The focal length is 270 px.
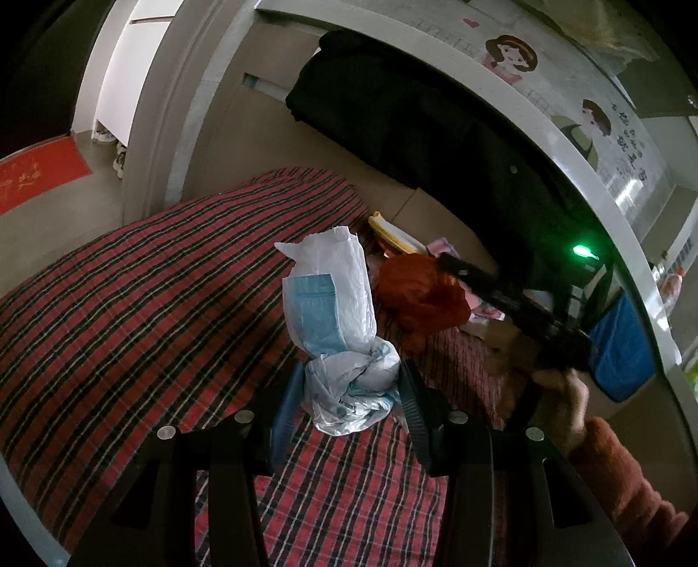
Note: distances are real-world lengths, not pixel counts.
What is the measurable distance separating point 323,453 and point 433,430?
0.103 m

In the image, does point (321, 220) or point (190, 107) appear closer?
point (321, 220)

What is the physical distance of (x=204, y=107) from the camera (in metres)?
0.431

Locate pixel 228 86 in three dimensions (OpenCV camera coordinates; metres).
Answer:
(-0.266, -0.457, 0.411)

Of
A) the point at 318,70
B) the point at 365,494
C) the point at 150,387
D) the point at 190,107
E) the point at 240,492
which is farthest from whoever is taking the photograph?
the point at 190,107

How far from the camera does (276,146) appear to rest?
45.3 cm

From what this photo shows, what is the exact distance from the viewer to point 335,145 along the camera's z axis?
16.48 inches

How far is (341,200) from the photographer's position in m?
0.393

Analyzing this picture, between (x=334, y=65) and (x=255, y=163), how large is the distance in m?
0.259

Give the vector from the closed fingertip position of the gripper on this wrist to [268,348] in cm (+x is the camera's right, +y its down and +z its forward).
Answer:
(-5.7, 0.3, 4.9)

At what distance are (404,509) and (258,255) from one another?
24.2cm

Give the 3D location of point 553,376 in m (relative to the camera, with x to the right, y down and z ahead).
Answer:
(0.159, 0.063, 0.159)

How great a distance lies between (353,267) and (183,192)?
2.260 ft

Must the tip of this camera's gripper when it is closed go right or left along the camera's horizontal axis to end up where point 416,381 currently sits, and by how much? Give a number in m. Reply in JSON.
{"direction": "right", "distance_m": 0.027}

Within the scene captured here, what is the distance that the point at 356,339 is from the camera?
0.397 ft

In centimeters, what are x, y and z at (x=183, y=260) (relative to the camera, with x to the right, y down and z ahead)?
(-13.3, -2.8, 18.4)

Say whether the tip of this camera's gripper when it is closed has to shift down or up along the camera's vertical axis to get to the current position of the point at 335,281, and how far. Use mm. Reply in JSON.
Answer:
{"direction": "up", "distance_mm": 41}

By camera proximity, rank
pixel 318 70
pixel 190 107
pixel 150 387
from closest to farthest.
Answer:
pixel 150 387
pixel 318 70
pixel 190 107

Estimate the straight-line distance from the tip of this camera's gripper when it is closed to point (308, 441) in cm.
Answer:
6.3

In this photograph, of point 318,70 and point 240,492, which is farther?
point 318,70

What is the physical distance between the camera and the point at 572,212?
31.1cm

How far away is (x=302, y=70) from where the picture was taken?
31.7 centimetres

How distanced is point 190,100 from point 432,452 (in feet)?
2.168

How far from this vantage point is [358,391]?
11.4 centimetres

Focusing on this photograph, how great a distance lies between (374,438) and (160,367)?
149 millimetres

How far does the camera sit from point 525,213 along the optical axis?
33.4 centimetres

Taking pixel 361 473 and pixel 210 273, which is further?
pixel 210 273
